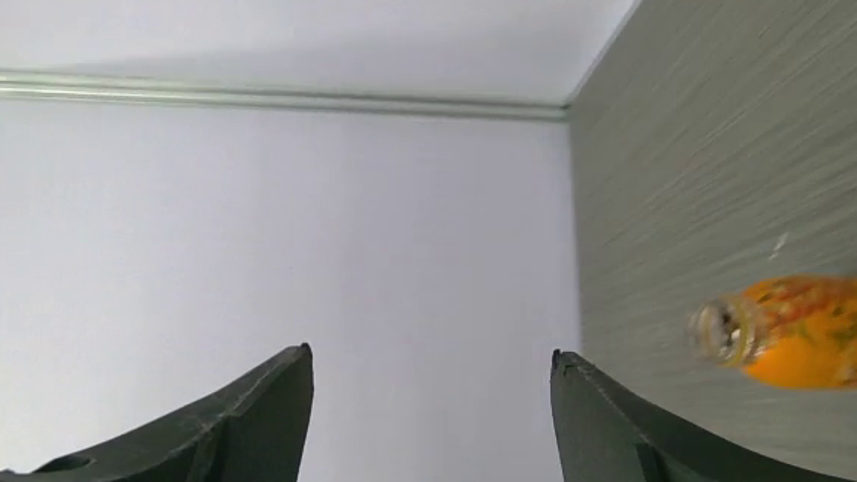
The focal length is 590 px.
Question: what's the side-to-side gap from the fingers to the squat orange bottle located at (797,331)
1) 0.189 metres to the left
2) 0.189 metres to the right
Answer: 2

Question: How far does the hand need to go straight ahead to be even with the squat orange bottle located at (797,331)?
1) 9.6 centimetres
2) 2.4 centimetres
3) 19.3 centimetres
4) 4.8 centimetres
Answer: 1

